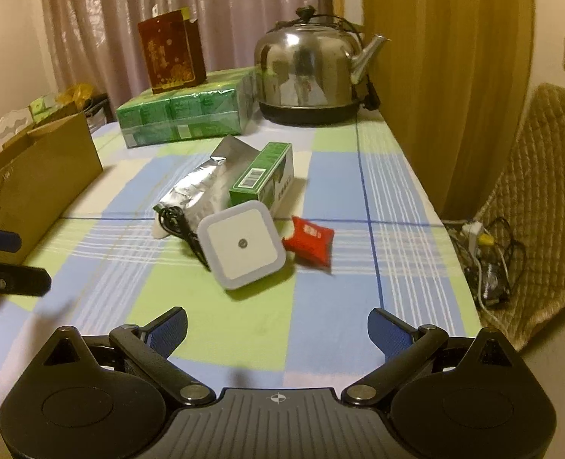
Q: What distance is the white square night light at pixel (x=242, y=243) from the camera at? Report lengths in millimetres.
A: 241 millimetres
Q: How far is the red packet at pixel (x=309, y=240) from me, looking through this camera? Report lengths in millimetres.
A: 263 millimetres
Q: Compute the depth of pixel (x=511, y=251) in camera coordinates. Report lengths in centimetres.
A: 57 centimetres
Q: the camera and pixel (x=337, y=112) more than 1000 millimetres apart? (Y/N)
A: N
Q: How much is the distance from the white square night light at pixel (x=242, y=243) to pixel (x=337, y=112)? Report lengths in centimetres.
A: 40 centimetres
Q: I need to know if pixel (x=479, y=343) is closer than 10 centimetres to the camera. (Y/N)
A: Y
